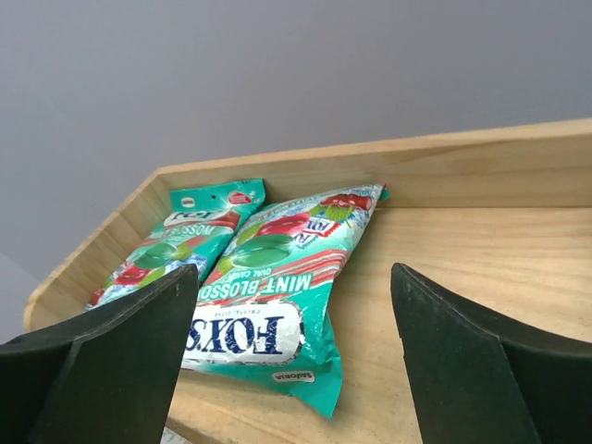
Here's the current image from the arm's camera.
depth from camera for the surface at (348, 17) 35.6 centimeters
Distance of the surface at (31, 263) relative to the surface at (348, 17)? 77.6 centimeters
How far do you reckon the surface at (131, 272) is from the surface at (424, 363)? 25.5 centimeters
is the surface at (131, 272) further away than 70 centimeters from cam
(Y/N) N
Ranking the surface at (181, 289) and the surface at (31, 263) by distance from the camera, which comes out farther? The surface at (31, 263)
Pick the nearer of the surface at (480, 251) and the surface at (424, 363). The surface at (424, 363)
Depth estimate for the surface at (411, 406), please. 16.9 centimeters
